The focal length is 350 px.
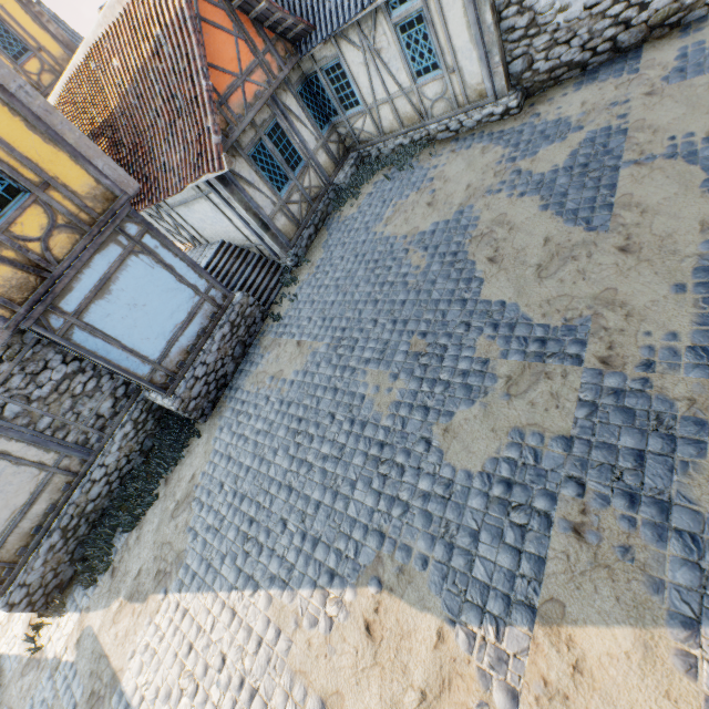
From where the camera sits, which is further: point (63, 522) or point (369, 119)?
point (369, 119)

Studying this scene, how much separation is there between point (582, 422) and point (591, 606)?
198 cm

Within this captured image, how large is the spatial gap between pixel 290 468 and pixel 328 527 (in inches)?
56.1

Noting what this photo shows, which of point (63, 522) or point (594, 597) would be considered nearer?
point (594, 597)

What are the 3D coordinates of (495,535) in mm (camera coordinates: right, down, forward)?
(1734, 2223, 4352)

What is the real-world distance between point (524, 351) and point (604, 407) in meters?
1.30

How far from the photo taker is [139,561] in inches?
291

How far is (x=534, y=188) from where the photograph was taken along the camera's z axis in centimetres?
711

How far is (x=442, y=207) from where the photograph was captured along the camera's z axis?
27.3 feet

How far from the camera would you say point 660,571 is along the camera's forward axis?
3.48 meters

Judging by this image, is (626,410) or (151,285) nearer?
(626,410)

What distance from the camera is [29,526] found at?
25.4ft

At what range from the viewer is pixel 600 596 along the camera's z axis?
3.61 metres

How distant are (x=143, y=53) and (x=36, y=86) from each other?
11704 millimetres

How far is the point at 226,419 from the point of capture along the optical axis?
8.38 metres

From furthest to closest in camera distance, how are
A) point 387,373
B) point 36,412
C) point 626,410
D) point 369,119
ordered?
point 369,119, point 36,412, point 387,373, point 626,410

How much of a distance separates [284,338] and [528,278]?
5.60 meters

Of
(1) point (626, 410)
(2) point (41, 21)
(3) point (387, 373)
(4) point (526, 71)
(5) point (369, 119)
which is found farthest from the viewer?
(2) point (41, 21)

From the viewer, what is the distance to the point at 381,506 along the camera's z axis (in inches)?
209

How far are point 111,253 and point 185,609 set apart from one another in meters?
6.83

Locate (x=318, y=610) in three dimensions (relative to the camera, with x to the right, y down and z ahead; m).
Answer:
(-0.51, 3.60, 4.98)

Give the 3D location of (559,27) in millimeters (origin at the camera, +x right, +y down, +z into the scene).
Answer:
(4443, -7077, 7664)

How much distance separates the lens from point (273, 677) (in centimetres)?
483
